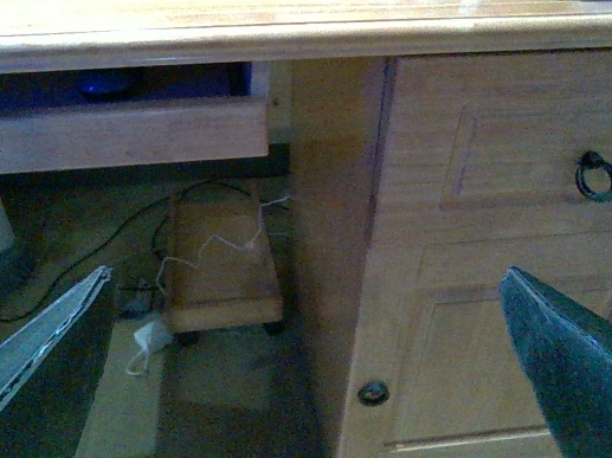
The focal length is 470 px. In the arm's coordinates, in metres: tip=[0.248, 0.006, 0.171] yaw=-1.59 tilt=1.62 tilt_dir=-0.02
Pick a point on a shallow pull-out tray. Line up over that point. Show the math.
Shallow pull-out tray: at (76, 131)
Going straight down, the gripper lands at: (302, 326)
Gap right in the image ~ -0.156 m
Gap up in the image ~ 0.262 m
Image right, in the arm's axes = (cos(yaw), sin(yaw)) = (cos(-1.59), sin(-1.59)) = (-0.019, -1.000)
Image up, in the arm's axes = (-sin(yaw), cos(yaw)) = (1.000, -0.019)
Move = gap right * image right + gap up * image up = -0.156 * (-0.019, -1.000) + 0.262 * (1.000, -0.019) = (0.265, 0.151) m
Target = tip + move = (0.248, 0.006) + (0.265, 0.151) = (0.513, 0.157) m
Length of the move = sqrt(0.265**2 + 0.151**2) = 0.305 m
Lined up before moving (within 0.02 m)? 0.305 >= 0.02, so no
